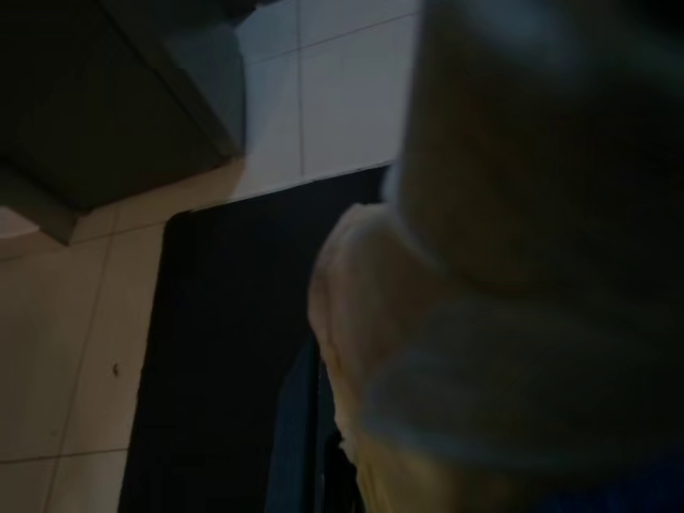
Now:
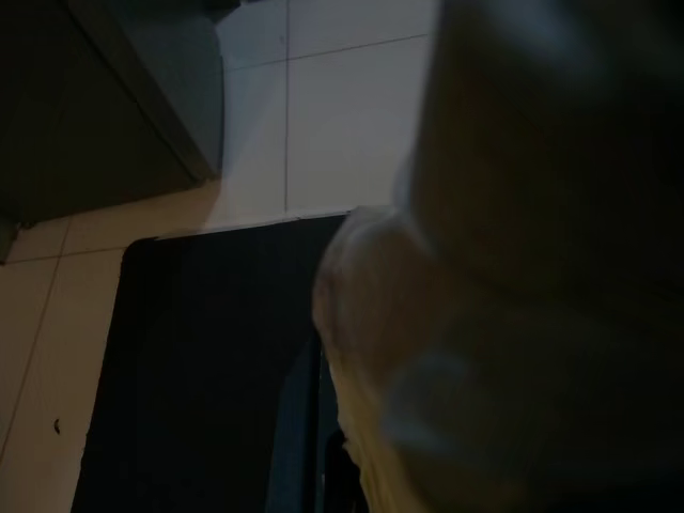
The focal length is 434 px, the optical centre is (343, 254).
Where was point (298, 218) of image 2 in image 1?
[314, 180]
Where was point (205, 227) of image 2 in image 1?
[233, 196]
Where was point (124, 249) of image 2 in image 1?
[165, 223]
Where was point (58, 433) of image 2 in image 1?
[116, 375]
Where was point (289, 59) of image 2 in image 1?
[300, 48]
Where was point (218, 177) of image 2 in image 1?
[242, 155]
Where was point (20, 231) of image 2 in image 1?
[79, 217]
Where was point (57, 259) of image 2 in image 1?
[110, 236]
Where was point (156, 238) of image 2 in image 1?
[191, 211]
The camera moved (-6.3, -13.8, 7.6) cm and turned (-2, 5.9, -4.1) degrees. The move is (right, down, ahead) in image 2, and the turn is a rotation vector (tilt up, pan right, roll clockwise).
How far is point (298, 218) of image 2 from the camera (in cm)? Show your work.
In image 1: (314, 180)
Lens distortion: small
Without the rotation = (314, 180) rotated by (2, -5.9, 4.1) degrees = (274, 160)
Shift in y = 160 - 218 = -58 px
Pixels from centre = 160 - 254 = -94 px
Depth = (focal length * move down - pixels from centre * move ahead) / shift = (434 * (-13.8) - (-94) * 7.6) / (-58) = (-5989.2 - (-714.4)) / (-58) = -5274.8 / (-58) = 90.9 cm
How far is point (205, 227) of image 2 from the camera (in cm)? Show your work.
In image 1: (233, 196)
Lens distortion: small
Without the rotation = (233, 196) rotated by (2, -5.9, 4.1) degrees = (188, 169)
Shift in y = 169 - 227 = -58 px
Pixels from centre = 169 - 254 = -85 px
Depth = (focal length * move down - pixels from centre * move ahead) / shift = (434 * (-13.8) - (-85) * 7.6) / (-58) = (-5989.2 - (-646)) / (-58) = -5343.2 / (-58) = 92.1 cm
